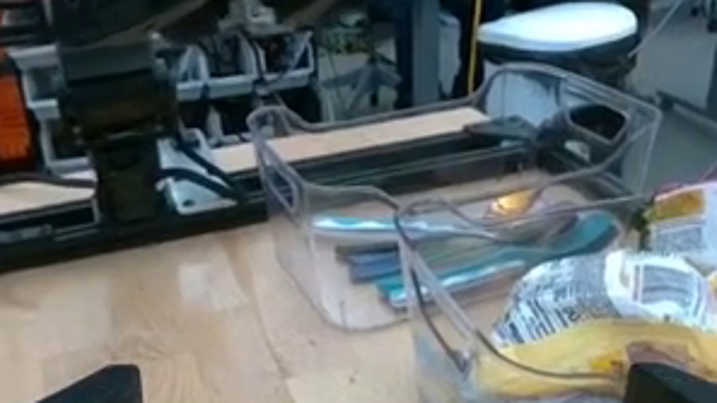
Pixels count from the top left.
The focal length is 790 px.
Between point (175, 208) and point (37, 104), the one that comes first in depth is point (175, 208).
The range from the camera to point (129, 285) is 0.561 m.
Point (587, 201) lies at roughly 0.600 m from the camera.
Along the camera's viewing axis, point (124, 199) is 0.605 m out.
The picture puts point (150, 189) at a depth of 0.610 m.
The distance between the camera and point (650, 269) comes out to 0.370 m.
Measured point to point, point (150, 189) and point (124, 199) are 0.022 m apart.
